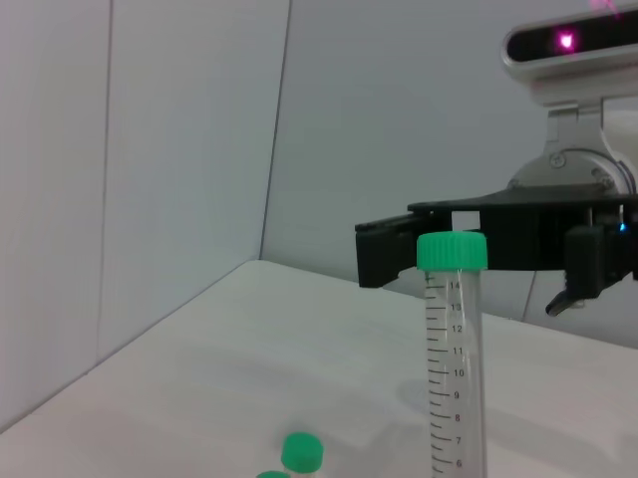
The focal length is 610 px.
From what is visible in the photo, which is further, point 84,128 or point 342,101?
point 342,101

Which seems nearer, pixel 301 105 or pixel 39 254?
pixel 39 254

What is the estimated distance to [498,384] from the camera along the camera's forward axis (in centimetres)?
62.4

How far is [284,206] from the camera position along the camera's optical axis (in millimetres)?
851

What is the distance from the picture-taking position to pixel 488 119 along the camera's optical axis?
742mm

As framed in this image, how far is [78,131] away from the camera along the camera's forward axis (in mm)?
446

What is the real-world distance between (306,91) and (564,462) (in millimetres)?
525

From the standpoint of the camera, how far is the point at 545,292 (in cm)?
79.5

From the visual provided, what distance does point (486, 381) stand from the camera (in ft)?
2.06

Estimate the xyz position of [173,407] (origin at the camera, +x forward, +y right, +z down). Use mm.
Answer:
(501, -114, 137)

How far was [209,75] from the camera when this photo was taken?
0.61 metres

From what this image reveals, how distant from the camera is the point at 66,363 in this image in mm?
503

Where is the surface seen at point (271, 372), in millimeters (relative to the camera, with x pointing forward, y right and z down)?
(579, -39, 125)

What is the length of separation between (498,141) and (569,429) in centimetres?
34.7

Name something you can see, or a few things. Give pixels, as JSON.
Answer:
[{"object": "tube", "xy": [454, 359]}]

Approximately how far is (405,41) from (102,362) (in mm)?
505

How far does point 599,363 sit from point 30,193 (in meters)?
0.63
